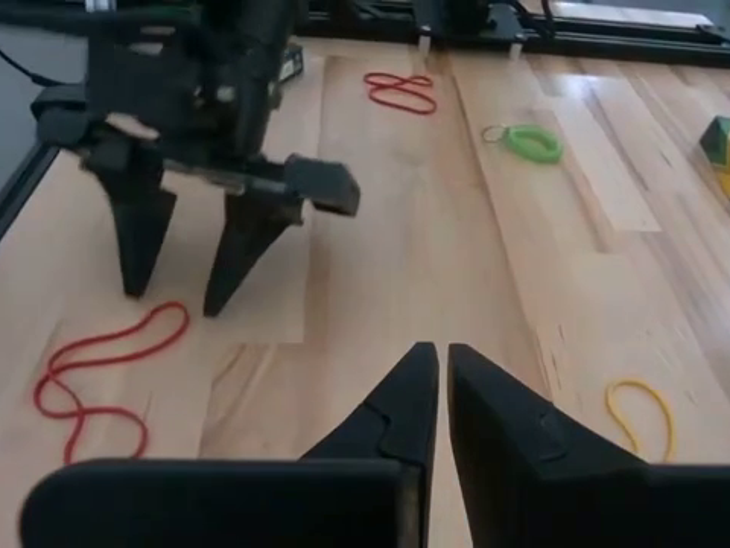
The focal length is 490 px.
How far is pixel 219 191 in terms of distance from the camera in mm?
376

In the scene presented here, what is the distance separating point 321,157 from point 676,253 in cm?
28.8

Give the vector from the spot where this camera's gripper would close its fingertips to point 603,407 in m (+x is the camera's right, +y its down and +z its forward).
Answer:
(0.116, 0.056, 0.159)

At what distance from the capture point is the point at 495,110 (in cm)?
47.9

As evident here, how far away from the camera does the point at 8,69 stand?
1.557 feet

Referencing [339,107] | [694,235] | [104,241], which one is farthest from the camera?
[339,107]

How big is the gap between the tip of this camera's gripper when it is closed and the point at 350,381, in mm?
172

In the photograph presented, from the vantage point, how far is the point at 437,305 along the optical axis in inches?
12.25

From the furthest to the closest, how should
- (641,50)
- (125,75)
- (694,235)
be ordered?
(641,50) → (694,235) → (125,75)

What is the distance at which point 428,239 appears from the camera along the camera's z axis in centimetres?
35.2

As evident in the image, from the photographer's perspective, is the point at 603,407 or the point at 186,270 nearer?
the point at 603,407

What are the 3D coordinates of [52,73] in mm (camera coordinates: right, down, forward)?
(-287, -185, 474)

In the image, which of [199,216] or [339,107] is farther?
[339,107]

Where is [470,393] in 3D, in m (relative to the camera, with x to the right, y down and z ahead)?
(0.018, 0.020, 0.080)

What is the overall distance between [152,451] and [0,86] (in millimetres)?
395

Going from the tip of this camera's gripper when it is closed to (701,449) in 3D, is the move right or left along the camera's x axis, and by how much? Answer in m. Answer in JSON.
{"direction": "right", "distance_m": 0.164}

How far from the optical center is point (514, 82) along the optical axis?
52.0 cm

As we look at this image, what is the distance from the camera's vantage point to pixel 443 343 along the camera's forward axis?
0.292 metres

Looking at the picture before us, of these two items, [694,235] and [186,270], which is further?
[694,235]

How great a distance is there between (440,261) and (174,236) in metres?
0.181

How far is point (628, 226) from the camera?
0.373 meters

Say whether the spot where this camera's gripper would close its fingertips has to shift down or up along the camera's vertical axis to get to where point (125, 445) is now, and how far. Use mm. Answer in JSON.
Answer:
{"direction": "down", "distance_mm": 64}

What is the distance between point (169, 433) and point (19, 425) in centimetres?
7.2

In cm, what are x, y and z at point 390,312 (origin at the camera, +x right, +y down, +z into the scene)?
(1.6, 2.4, 30.6)

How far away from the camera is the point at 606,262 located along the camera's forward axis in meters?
0.345

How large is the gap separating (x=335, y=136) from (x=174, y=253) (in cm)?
17.7

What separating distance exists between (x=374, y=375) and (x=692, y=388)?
0.621ft
